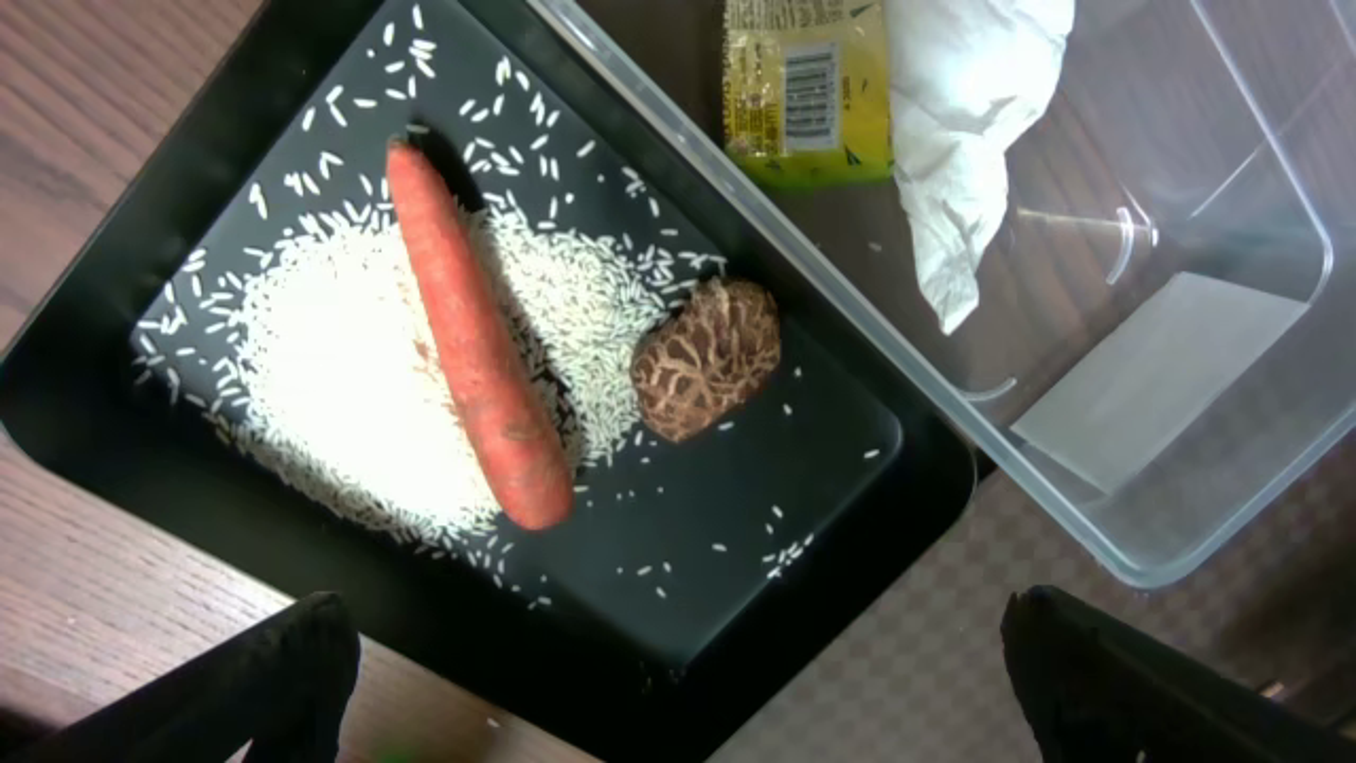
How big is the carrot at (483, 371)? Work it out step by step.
Physical size ≈ 13.2 cm
Opposite edges: (387, 152), (551, 524)
Size in the image = √((551 − 387)² + (524 − 152)²) = 407 px
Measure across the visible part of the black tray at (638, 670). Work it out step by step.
Physical size ≈ 27.5 cm
Opposite edges: (164, 145), (826, 639)
Size in the image = √((826 − 164)² + (639 − 145)²) = 826 px
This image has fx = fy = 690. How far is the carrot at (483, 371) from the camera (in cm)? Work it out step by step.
Distance from the camera = focal length × physical size / size in the image = 690 × 13.2 / 407 = 22.4 cm
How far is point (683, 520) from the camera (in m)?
0.29
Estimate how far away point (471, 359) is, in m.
0.22
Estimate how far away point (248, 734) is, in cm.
7.3
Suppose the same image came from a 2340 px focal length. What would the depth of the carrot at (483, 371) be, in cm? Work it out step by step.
Distance from the camera = focal length × physical size / size in the image = 2340 × 13.2 / 407 = 75.9 cm
